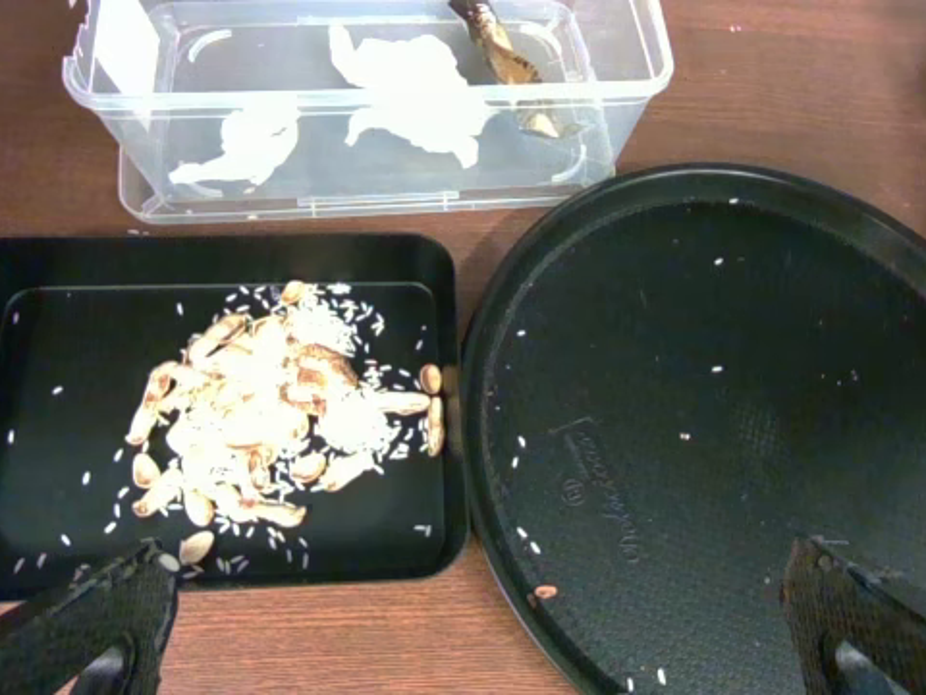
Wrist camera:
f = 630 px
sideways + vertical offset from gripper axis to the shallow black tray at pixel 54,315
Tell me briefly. It's 9.7 in to the left and 2.7 in down.
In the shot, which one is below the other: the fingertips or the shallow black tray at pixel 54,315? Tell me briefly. The fingertips appear below the shallow black tray at pixel 54,315 in the shot.
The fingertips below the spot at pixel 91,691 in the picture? No.
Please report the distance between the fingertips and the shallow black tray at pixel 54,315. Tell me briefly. About 14.3 in from the shallow black tray at pixel 54,315.
